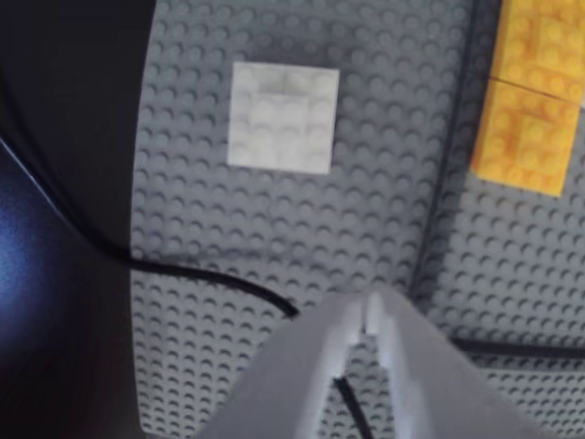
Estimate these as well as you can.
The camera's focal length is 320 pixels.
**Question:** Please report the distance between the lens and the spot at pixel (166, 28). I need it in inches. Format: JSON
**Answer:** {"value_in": 6.6}

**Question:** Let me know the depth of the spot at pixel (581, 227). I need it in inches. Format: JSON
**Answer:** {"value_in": 7.0}

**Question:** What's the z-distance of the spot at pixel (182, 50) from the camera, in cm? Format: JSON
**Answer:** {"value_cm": 16.9}

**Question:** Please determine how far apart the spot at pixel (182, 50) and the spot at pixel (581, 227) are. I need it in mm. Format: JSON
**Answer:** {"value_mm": 244}

